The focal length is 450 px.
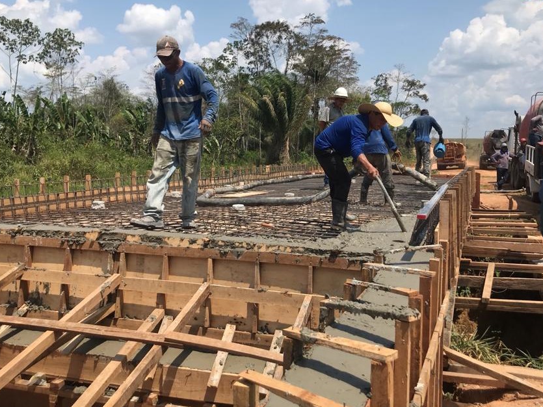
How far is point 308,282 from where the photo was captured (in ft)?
12.6

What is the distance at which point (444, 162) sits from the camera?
960 inches

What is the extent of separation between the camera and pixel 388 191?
5.92m

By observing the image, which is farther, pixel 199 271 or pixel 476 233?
pixel 476 233

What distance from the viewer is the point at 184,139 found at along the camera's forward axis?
4.45 meters

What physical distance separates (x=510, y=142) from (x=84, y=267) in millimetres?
17589

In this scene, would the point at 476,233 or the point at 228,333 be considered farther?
the point at 476,233

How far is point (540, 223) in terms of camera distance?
6.38 metres

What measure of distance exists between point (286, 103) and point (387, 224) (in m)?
18.9

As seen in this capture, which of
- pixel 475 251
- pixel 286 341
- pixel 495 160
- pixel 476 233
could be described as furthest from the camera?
pixel 495 160

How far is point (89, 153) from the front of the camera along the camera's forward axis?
18498mm

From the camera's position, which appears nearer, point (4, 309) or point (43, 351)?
point (43, 351)

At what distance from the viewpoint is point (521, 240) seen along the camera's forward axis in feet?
23.9

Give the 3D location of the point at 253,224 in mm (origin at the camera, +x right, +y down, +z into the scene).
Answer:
(-204, 238, 5111)

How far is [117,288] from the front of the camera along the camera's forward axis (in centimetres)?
433

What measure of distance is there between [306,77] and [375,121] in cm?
2487

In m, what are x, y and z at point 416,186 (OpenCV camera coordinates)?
(3.16, -0.36, 9.81)

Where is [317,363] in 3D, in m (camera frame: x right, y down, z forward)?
(0.22, 0.77, 2.17)

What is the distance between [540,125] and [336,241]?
10128 millimetres

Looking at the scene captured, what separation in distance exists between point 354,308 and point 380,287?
48cm

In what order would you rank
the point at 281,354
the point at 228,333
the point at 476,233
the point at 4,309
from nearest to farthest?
the point at 281,354 → the point at 228,333 → the point at 4,309 → the point at 476,233

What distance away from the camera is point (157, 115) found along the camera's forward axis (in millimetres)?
4625

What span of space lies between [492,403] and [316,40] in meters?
27.9
